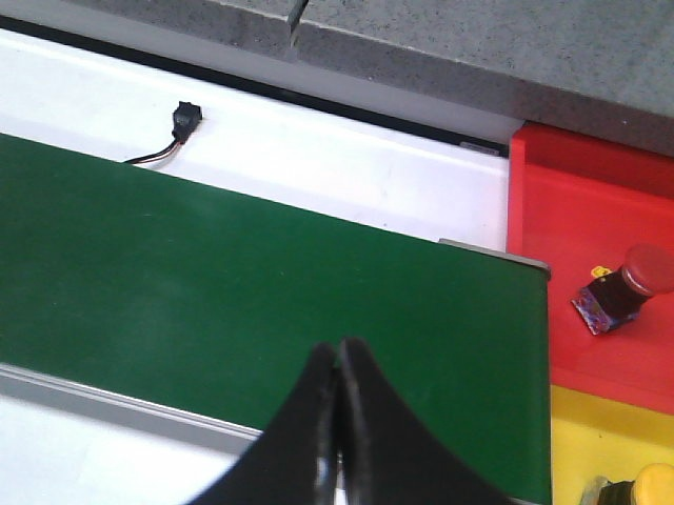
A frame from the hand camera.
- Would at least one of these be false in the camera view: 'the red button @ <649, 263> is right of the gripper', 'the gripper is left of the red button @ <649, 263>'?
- No.
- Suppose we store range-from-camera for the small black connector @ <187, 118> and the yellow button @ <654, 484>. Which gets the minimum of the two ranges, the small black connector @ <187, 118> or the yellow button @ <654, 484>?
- The yellow button.
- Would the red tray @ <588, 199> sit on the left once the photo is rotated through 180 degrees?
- Yes.
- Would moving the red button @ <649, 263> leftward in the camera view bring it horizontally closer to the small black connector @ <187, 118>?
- Yes.
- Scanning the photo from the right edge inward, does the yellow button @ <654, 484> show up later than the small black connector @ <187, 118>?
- No.
